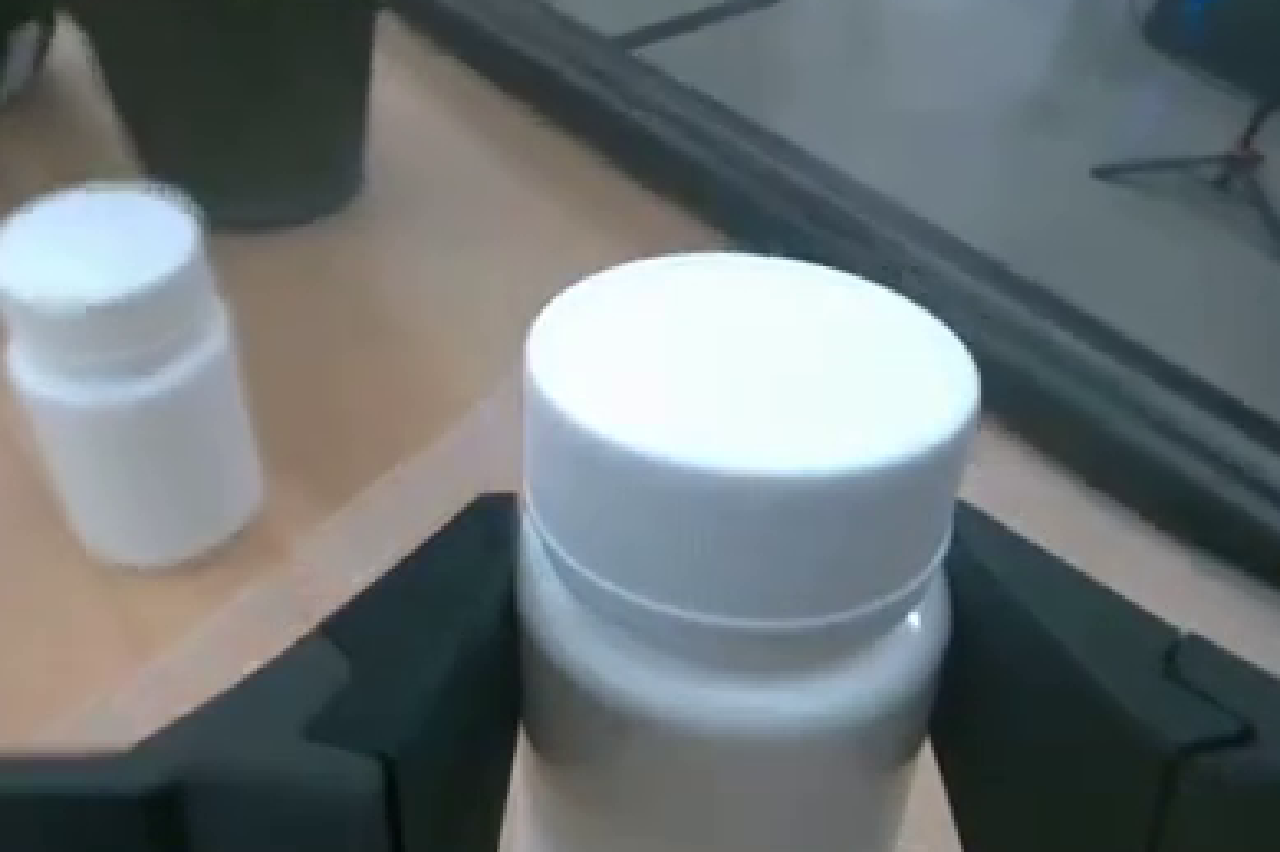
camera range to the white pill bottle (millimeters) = 75
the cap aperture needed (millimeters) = 32
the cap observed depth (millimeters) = 78
